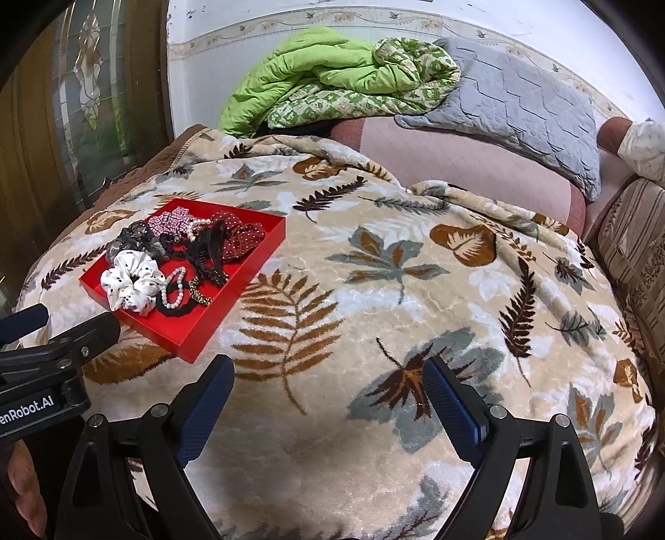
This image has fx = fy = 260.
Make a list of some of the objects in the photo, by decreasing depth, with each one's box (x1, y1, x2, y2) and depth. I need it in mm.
pearl bracelet: [185, 218, 212, 242]; 358 mm
red polka dot scrunchie: [212, 211, 265, 263]; 325 mm
black hair tie: [159, 233, 187, 259]; 309 mm
leopard print hair tie: [189, 276, 212, 307]; 268 mm
white scrunchie: [101, 250, 166, 316]; 240 mm
red tray: [80, 199, 286, 363]; 236 mm

